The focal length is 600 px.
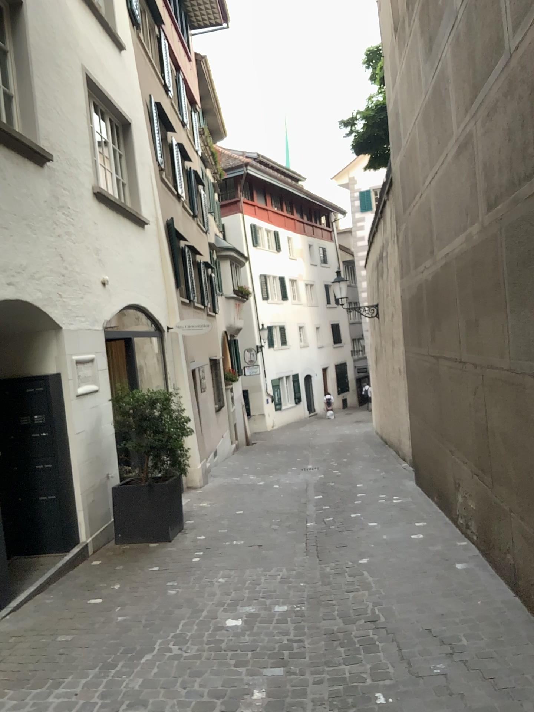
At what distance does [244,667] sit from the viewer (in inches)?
128

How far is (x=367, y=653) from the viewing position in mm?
3281

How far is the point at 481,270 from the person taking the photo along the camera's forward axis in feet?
12.5

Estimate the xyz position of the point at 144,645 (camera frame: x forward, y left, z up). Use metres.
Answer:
(3.62, 0.75, -1.76)

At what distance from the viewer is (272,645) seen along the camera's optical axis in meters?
3.50

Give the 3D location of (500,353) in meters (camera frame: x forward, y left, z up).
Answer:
(3.60, -1.40, 0.00)

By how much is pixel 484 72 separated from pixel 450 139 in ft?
2.70

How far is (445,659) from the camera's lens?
10.2ft

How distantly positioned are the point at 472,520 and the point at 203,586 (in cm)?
216

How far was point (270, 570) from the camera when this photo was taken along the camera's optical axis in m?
4.87

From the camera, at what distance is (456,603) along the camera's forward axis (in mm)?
3768

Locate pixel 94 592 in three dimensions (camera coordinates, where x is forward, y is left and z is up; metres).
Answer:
(4.68, 1.36, -1.87)

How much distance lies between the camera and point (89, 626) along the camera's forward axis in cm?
399

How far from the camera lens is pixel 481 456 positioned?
169 inches
